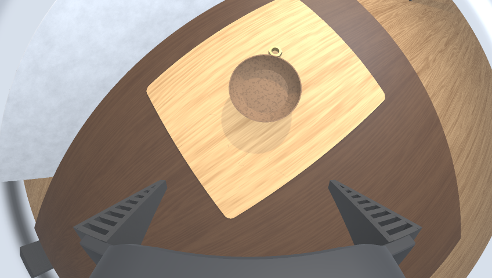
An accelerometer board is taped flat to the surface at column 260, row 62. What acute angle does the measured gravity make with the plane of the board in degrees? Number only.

39

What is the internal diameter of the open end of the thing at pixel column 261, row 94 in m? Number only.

0.10

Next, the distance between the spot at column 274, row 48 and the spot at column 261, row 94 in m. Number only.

0.08

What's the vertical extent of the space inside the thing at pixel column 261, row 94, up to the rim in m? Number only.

0.02

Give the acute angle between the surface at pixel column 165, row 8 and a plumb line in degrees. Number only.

0

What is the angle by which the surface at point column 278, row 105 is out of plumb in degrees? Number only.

89

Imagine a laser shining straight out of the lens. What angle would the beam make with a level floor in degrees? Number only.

84

